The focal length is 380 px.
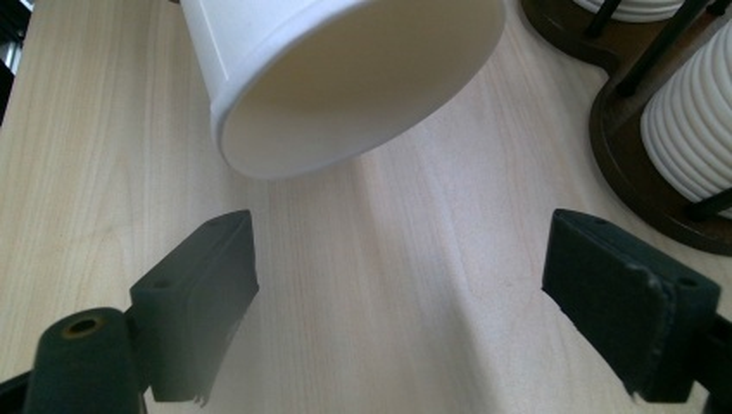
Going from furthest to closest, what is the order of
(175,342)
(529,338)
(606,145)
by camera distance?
(606,145) > (529,338) > (175,342)

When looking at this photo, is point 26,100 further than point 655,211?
Yes

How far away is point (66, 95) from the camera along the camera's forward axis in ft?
0.704

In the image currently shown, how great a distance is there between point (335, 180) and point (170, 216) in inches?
3.22

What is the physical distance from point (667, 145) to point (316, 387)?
172 millimetres

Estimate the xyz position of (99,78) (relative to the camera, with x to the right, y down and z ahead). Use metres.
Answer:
(-0.156, -0.076, 0.218)

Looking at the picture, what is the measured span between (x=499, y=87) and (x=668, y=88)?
0.071 m

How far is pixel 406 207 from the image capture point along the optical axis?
0.173m

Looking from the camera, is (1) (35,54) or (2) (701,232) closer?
(2) (701,232)

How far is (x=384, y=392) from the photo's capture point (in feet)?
0.473

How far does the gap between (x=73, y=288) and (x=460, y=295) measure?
0.567 ft

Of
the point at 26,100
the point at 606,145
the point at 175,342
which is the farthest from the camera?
the point at 26,100

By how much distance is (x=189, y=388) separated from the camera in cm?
6.3

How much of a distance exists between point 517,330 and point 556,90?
0.125 metres

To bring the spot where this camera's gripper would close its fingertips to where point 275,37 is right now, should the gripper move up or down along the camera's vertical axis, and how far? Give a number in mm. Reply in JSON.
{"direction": "up", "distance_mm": 36}

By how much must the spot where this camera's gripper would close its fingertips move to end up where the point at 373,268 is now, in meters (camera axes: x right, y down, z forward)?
(-0.005, 0.018, 0.051)

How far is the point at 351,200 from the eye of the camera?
17.7 centimetres

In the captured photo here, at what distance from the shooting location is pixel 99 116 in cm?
20.7

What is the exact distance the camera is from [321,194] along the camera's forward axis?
0.179 metres

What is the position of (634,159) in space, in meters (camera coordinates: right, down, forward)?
(0.119, -0.021, 0.163)

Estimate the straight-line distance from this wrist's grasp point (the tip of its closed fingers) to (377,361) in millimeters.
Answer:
65

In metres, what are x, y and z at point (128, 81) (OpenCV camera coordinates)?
(-0.137, -0.073, 0.215)

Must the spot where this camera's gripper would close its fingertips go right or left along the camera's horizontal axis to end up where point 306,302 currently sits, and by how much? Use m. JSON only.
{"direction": "left", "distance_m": 0.034}

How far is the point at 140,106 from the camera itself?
20.8cm

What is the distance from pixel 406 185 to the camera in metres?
0.178

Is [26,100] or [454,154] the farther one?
[26,100]

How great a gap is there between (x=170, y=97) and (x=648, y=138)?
0.239 metres
